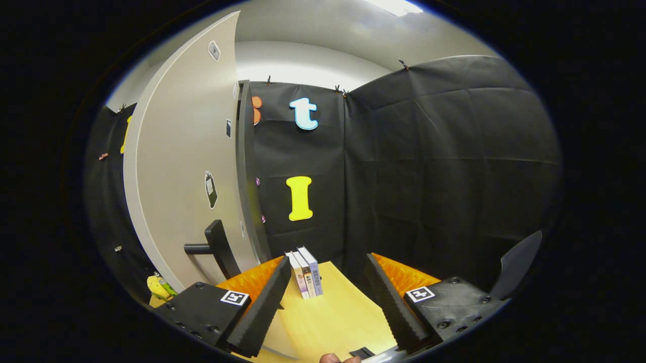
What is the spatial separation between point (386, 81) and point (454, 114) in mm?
486

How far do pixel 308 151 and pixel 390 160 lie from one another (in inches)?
18.97

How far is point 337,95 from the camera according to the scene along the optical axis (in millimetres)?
1051

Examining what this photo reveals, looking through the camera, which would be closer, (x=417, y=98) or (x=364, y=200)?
(x=417, y=98)

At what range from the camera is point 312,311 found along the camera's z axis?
1.489ft

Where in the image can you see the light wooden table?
(333, 313)

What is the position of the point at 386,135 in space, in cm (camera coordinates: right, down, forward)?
(33.3, -33.7, 84.5)

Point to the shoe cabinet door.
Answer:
[187, 166]

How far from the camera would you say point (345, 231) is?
3.810 feet

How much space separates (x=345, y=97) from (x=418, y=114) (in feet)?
2.10

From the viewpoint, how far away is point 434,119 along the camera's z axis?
57.9 centimetres

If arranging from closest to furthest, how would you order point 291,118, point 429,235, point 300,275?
point 300,275 → point 429,235 → point 291,118

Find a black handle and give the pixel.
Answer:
(214, 247)

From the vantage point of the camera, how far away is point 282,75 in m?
0.85

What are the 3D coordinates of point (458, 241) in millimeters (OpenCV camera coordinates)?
(591, 278, 533)

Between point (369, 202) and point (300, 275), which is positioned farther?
point (369, 202)

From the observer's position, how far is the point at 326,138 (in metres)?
1.03

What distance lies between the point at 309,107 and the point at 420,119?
0.68 meters

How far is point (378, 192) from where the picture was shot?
0.94m

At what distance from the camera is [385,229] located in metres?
0.91
